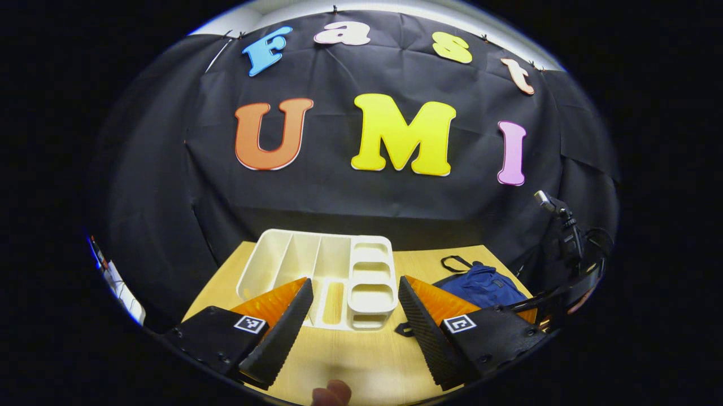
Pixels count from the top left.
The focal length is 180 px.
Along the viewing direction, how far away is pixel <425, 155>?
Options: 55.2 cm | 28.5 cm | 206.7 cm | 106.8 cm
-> 55.2 cm
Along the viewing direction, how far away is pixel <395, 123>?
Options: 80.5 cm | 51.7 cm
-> 51.7 cm
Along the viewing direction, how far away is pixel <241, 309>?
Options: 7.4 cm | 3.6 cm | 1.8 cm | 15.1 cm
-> 7.4 cm
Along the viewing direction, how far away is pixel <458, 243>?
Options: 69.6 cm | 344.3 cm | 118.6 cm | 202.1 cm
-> 69.6 cm
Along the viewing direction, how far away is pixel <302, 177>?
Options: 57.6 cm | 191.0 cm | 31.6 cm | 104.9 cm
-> 57.6 cm
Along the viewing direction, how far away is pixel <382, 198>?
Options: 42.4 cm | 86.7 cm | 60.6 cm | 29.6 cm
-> 60.6 cm
